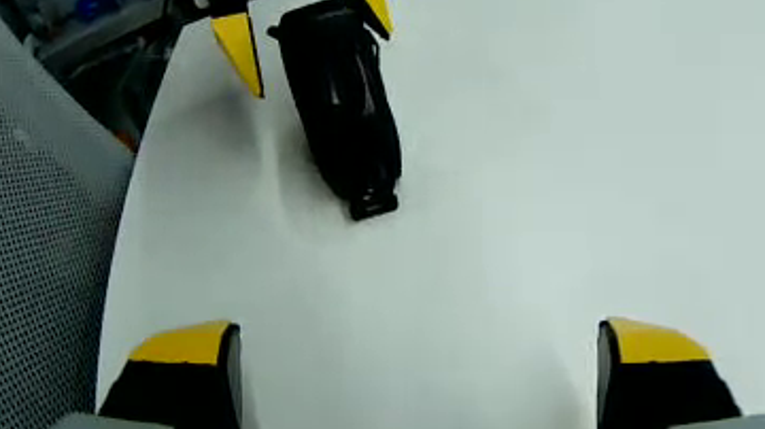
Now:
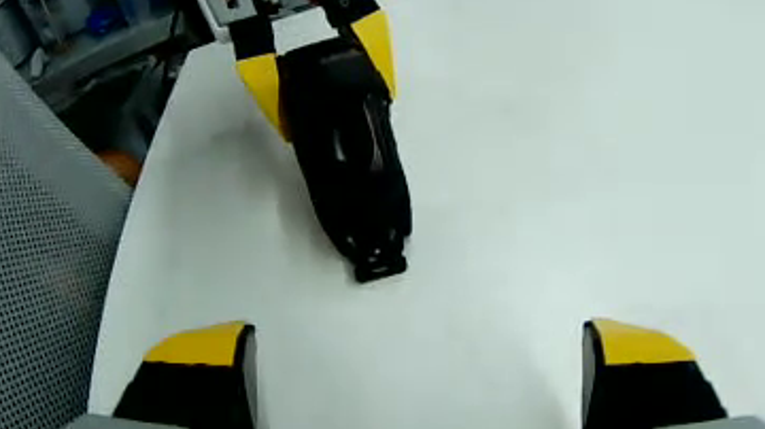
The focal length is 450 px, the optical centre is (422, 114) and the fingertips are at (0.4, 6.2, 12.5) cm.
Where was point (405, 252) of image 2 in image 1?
[396, 191]
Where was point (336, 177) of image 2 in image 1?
[331, 120]
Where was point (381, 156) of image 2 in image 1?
[373, 102]
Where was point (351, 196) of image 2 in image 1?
[345, 139]
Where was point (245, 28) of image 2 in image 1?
out of view
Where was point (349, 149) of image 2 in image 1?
[343, 94]
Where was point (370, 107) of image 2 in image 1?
[362, 57]
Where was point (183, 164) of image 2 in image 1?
[182, 129]
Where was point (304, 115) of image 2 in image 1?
[301, 64]
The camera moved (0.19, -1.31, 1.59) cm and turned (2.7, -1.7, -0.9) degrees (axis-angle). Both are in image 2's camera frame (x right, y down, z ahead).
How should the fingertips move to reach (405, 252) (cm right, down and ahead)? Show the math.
Same point in image 1: (396, 191)
Lens distortion: too large to triangulate
Depth ≈ 20.6 cm
Right of the camera ≈ -0.8 cm
Down from the camera ≈ 6.5 cm
From the fingertips = (right, down, depth) - fingertips = (-0.8, 6.5, 20.6) - (0.4, 6.2, 12.5) = (-1.2, 0.3, 8.1) cm
Between the fingers? no
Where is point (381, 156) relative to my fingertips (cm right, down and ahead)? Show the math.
Same point in image 1: (373, 102)
Lens distortion: small
With the camera's turn undone = (373, 102) rotated by (-2.7, 1.7, 0.9) degrees = (387, 123)
Parallax in y = 123 - 156 = -33 px
Pixels from centre = 123 - 114 = 9 px
Depth = (focal length × move down - pixels from centre × move ahead) / parallax = (450 × (-1.31) - 9 × 1.59) / (-33) = (-589.5 - 14.31) / (-33) = -603.81 / (-33) = 18.3 cm
Right of the camera = (x - centre x) × depth / focal length = (381 - 422) × 18.3 / 450 = -1.7 cm
Down from the camera = (y - centre y) × depth / focal length = (156 - 114) × 18.3 / 450 = 1.7 cm
From the fingertips = (right, down, depth) - fingertips = (-1.7, 1.7, 18.3) - (0.4, 6.2, 12.5) = (-2.1, -4.5, 5.8) cm
Between the fingers? no
